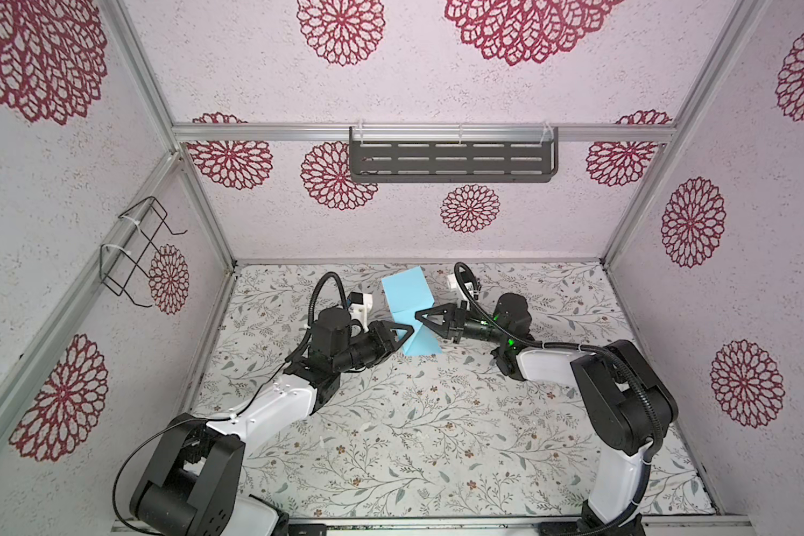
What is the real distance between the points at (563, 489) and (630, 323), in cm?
56.9
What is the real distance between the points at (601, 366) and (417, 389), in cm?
49.9
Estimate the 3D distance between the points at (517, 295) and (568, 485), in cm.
41.9
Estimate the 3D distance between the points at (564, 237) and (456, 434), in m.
0.704
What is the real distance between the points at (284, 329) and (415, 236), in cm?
47.4
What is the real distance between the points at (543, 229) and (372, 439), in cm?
78.6
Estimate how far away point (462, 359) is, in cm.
102.0
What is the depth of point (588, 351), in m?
0.595
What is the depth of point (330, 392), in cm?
66.7
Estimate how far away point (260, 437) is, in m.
0.517
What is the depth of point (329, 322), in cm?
66.5
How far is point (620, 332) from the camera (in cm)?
107.9
